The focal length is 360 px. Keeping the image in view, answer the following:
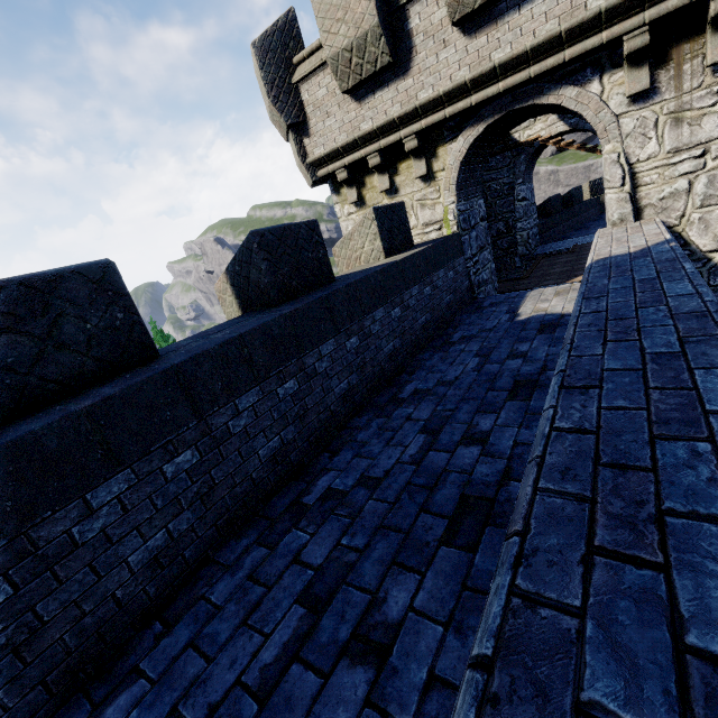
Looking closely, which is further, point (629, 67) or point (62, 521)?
point (629, 67)

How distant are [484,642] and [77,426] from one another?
2728 mm

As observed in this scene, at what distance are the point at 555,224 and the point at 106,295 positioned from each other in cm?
1935

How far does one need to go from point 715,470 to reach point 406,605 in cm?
182

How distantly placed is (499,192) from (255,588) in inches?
640

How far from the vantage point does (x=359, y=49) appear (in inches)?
287

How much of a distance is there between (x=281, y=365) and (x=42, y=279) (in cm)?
210

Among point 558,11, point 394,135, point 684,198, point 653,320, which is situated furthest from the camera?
point 394,135

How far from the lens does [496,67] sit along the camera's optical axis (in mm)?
6570

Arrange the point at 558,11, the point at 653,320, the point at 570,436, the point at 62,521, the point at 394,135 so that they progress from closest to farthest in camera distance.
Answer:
the point at 570,436
the point at 62,521
the point at 653,320
the point at 558,11
the point at 394,135

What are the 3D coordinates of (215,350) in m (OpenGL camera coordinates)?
(-1.33, 0.08, -3.33)

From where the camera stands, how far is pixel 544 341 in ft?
17.9

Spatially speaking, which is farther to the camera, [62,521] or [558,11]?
[558,11]

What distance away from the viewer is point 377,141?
8422 millimetres

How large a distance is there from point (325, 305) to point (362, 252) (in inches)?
119

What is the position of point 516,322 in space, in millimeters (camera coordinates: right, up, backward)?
(2885, 667, -6570)

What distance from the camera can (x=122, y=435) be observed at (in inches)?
106

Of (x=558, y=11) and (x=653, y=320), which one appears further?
(x=558, y=11)

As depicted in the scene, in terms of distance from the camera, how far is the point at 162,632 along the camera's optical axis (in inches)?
104

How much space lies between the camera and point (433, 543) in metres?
2.67

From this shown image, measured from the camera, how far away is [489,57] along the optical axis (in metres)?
6.58

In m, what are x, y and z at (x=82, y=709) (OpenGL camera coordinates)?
(-1.74, -2.20, -2.26)

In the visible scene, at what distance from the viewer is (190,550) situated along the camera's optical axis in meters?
3.06
